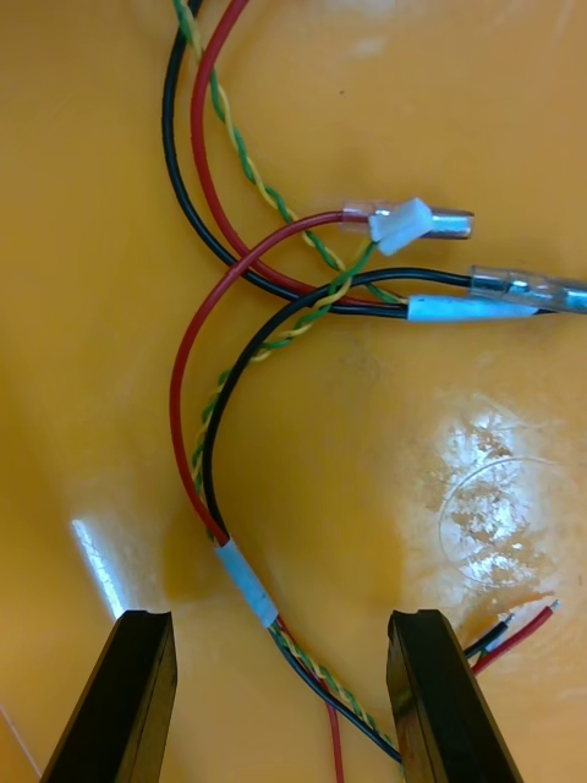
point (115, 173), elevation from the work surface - 0.0 centimetres
